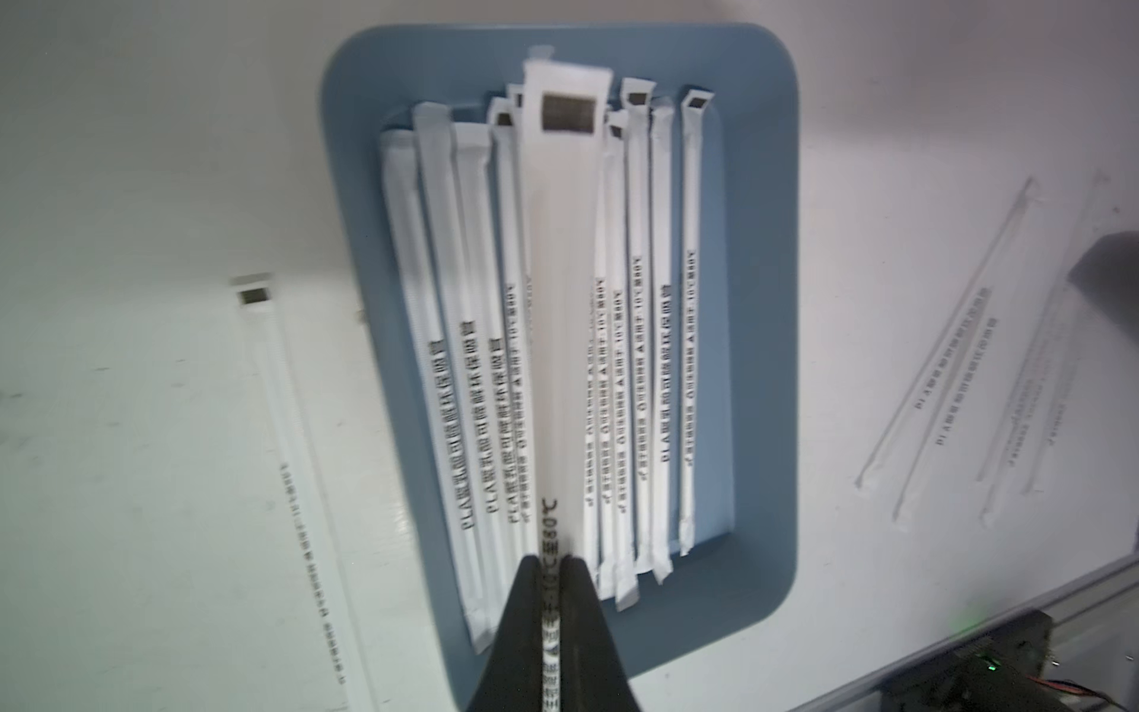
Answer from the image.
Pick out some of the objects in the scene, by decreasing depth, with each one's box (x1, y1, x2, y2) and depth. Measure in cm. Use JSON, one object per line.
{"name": "clear plastic wrapper", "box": [893, 179, 1039, 529], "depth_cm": 28.5}
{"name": "clear plastic wrapper", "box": [856, 178, 1039, 492], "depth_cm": 27.8}
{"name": "blue plastic tray", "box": [321, 24, 798, 708], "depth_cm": 23.7}

